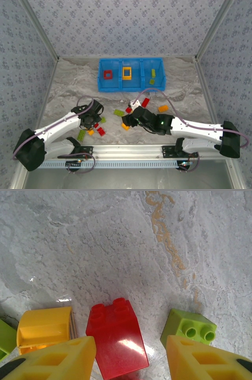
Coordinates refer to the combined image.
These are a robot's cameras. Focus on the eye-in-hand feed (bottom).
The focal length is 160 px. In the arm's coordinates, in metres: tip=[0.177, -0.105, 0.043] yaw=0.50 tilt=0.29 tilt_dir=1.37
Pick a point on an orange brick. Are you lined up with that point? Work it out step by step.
Orange brick: at (43, 328)
Spot straight below the gripper: (129, 342)
Offset right in the image: about -0.054 m
Offset up in the image: about 0.006 m
Image right, in the arm's axes = (cos(yaw), sin(yaw)) = (cos(0.50), sin(0.50)) = (0.878, 0.479)
Image up, in the arm's axes = (-sin(yaw), cos(yaw)) = (-0.479, 0.878)
Move = offset right * image right + offset up * image up = -0.054 * (0.878, 0.479) + 0.006 * (-0.479, 0.878) = (-0.050, -0.021) m
New position = tip + move = (0.177, -0.105) + (-0.050, -0.021) = (0.127, -0.126) m
Length of the move = sqrt((-0.050)^2 + (-0.021)^2) = 0.054 m
Lined up (within 0.02 m)? 0.054 >= 0.02, so no
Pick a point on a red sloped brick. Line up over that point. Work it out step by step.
Red sloped brick: at (116, 336)
Spot straight below the gripper: (129, 342)
Offset right in the image: about -0.008 m
Offset up in the image: about 0.004 m
Image right, in the arm's axes = (cos(yaw), sin(yaw)) = (cos(0.50), sin(0.50)) = (0.878, 0.479)
Image up, in the arm's axes = (-sin(yaw), cos(yaw)) = (-0.479, 0.878)
Move = offset right * image right + offset up * image up = -0.008 * (0.878, 0.479) + 0.004 * (-0.479, 0.878) = (-0.009, 0.000) m
New position = tip + move = (0.177, -0.105) + (-0.009, 0.000) = (0.168, -0.105) m
Length of the move = sqrt((-0.009)^2 + 0.000^2) = 0.009 m
Lined up before the move (within 0.02 m)? 0.009 < 0.02, so yes
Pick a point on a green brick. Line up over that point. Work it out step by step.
Green brick: at (189, 326)
Spot straight below the gripper: (129, 342)
Offset right in the image: about 0.046 m
Offset up in the image: about 0.001 m
Image right, in the arm's axes = (cos(yaw), sin(yaw)) = (cos(0.50), sin(0.50)) = (0.878, 0.479)
Image up, in the arm's axes = (-sin(yaw), cos(yaw)) = (-0.479, 0.878)
Move = offset right * image right + offset up * image up = 0.046 * (0.878, 0.479) + 0.001 * (-0.479, 0.878) = (0.040, 0.023) m
New position = tip + move = (0.177, -0.105) + (0.040, 0.023) = (0.217, -0.082) m
Length of the move = sqrt(0.040^2 + 0.023^2) = 0.046 m
Lined up before the move (within 0.02 m)? 0.046 >= 0.02, so no
